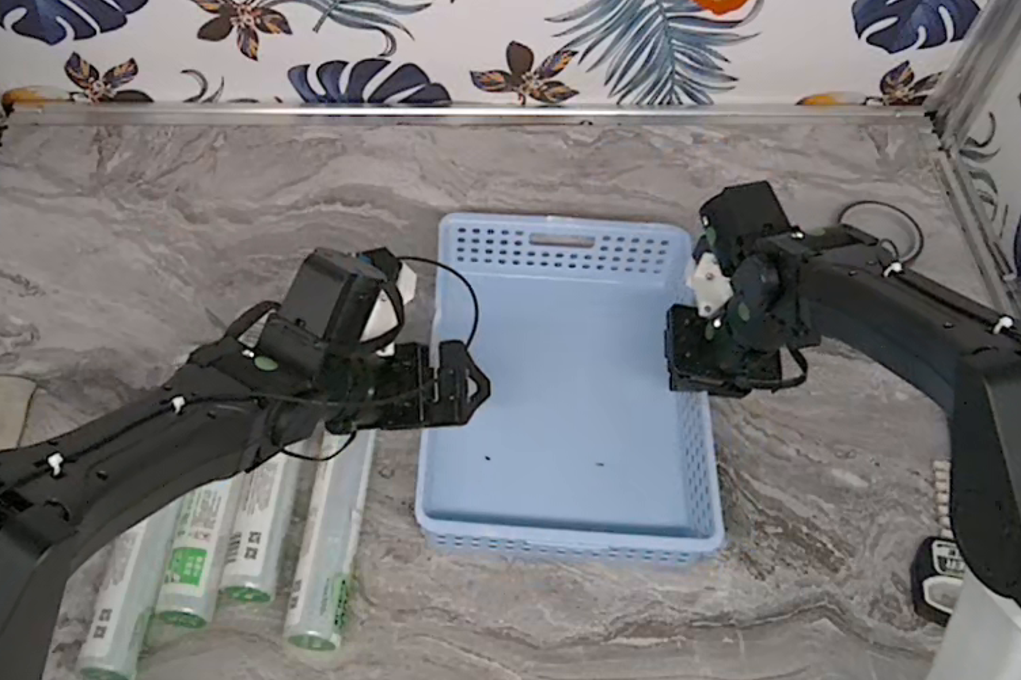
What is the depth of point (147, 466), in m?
0.541
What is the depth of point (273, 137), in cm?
122.4
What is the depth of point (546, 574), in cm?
88.6
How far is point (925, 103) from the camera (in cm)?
128.2
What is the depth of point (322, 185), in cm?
117.5
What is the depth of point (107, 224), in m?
1.136
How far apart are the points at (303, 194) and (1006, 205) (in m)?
0.815
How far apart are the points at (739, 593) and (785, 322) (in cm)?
29.0
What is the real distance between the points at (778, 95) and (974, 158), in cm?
24.2
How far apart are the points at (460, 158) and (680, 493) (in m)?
0.463
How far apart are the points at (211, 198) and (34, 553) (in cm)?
73.0
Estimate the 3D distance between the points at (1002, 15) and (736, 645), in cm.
75.3
